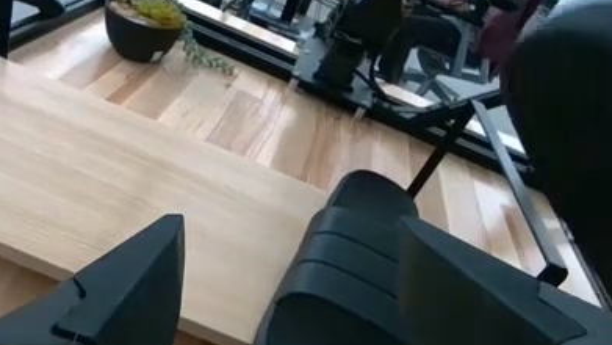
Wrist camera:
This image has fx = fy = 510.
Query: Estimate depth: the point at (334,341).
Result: 29.7 cm
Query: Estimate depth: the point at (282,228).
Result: 42.4 cm
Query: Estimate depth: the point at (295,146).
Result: 62.7 cm
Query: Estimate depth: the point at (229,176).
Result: 45.0 cm
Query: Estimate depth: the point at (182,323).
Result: 31.8 cm
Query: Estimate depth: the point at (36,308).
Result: 6.3 cm
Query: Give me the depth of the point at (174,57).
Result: 69.3 cm
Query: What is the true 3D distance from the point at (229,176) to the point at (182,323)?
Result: 16.1 cm
